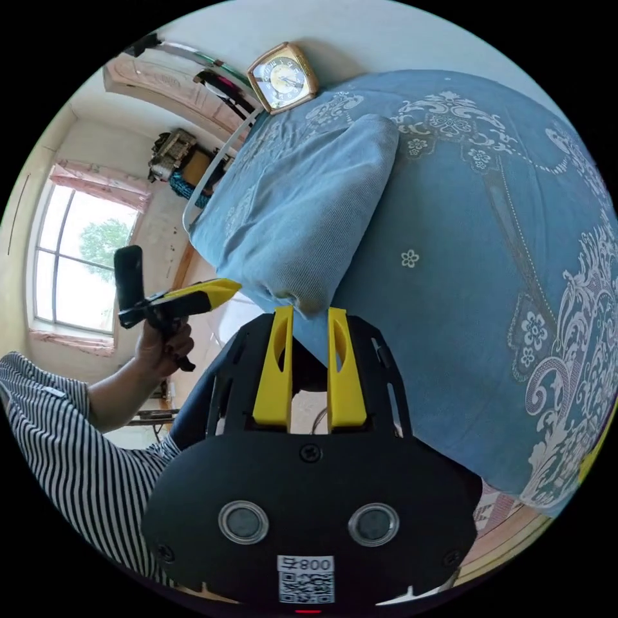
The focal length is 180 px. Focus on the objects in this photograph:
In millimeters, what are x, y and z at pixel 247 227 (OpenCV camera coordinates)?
(-163, -224, 416)

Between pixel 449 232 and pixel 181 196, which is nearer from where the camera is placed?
pixel 449 232

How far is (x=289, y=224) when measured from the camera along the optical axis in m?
0.28

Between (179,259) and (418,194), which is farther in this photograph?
(179,259)

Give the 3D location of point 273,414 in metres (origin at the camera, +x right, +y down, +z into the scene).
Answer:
(-0.014, 0.037, 0.061)

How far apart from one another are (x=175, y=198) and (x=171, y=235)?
0.69 m

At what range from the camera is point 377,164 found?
250mm

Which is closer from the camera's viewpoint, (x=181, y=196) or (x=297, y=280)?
(x=297, y=280)

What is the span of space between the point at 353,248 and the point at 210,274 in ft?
8.29

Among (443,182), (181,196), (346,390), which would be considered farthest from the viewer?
(181,196)

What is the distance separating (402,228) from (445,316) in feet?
0.49

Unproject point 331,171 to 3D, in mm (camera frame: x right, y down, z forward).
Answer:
(44, -302, 311)

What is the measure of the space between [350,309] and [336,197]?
0.18m

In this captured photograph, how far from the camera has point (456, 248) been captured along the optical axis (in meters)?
0.20

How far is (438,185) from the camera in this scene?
0.21 m

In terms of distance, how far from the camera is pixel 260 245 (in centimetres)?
32.0

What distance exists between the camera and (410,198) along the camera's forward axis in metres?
0.24

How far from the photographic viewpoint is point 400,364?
0.21 meters

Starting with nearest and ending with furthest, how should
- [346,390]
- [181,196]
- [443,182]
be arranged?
[346,390], [443,182], [181,196]

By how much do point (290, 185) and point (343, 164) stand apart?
5.93 inches

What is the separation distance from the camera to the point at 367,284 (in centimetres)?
26.5

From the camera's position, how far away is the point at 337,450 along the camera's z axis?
0.05 metres

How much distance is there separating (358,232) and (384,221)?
2.33 inches
